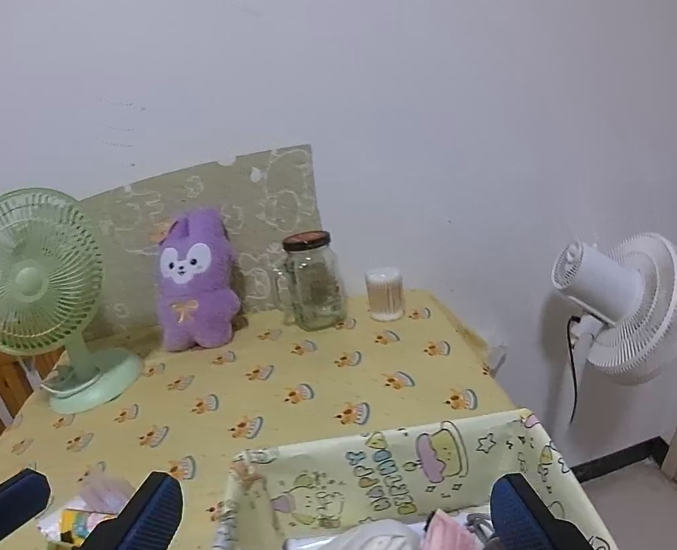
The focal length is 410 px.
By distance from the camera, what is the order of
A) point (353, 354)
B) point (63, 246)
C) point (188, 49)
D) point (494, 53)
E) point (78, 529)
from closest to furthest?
point (78, 529) → point (63, 246) → point (353, 354) → point (188, 49) → point (494, 53)

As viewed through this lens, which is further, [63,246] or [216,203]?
[216,203]

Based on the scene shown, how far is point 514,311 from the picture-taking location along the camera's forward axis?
0.798 metres

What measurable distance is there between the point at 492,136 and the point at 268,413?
60.6 centimetres

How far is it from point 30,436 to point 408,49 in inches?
33.54

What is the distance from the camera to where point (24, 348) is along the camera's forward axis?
42.2cm

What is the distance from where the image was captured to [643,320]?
55.4 cm

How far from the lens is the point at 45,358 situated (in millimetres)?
676

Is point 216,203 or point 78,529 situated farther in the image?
point 216,203

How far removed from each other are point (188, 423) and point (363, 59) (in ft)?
2.027

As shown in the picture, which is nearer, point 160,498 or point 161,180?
point 160,498

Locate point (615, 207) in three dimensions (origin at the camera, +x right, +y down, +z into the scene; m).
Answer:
(0.595, -0.181, 0.750)

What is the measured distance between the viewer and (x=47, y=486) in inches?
4.75

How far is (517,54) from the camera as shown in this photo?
0.648 m

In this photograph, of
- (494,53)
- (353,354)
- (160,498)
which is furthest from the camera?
(494,53)

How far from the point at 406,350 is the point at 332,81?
0.454 metres

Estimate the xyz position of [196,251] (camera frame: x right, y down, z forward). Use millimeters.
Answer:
(-222, -44, 626)

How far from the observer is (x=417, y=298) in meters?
0.708

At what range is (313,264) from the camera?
0.610 meters

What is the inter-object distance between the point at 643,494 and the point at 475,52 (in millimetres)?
1320

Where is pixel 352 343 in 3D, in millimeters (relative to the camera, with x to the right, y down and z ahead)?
(20, 96, 573)

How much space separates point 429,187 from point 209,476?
0.578 metres

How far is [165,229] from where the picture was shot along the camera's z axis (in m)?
0.651
